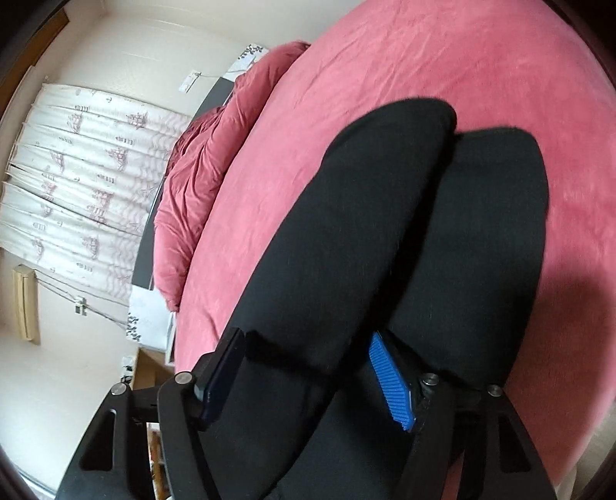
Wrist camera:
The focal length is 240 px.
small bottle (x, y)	can't see any small bottle
